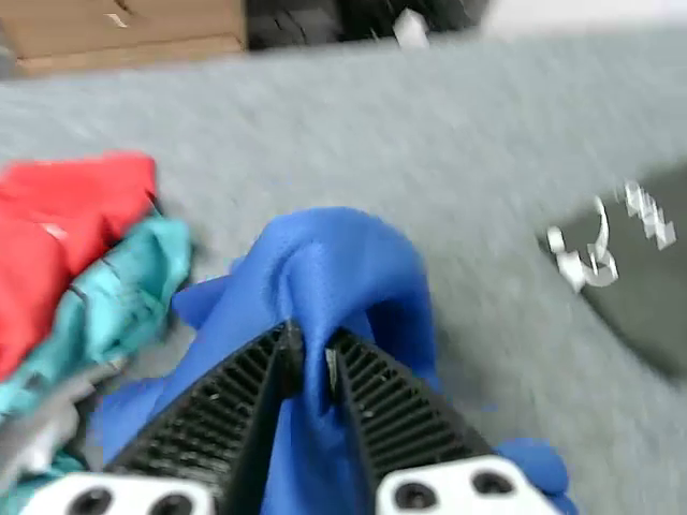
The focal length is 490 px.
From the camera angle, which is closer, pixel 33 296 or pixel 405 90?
pixel 33 296

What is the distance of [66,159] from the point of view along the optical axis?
44.0 centimetres

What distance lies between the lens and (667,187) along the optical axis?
0.383m

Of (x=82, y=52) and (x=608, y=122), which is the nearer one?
(x=608, y=122)

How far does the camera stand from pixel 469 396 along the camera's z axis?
0.329m

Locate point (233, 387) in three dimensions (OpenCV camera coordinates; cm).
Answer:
(-2.0, 2.9, 10.2)

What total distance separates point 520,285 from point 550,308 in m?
0.026

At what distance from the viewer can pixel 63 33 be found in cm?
102.1

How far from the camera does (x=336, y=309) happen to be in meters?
0.133

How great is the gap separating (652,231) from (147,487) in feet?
1.309

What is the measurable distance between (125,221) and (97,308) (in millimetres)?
89

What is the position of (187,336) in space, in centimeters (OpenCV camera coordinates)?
(-10.0, 6.0, 34.0)

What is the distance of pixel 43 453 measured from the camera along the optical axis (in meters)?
0.269

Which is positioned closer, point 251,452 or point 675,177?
point 251,452

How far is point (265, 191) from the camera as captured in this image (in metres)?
0.416

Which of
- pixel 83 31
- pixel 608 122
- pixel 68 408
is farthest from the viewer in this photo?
pixel 83 31

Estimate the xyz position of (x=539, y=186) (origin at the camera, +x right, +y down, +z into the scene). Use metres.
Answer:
(0.176, -0.054, 0.413)

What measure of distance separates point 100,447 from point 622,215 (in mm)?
398

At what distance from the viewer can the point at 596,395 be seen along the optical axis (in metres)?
0.328

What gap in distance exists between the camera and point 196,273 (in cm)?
37.9

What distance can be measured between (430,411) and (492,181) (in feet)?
1.166

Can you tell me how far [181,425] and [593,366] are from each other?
1.072 feet

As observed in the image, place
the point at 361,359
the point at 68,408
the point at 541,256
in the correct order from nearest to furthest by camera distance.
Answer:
the point at 361,359 → the point at 68,408 → the point at 541,256
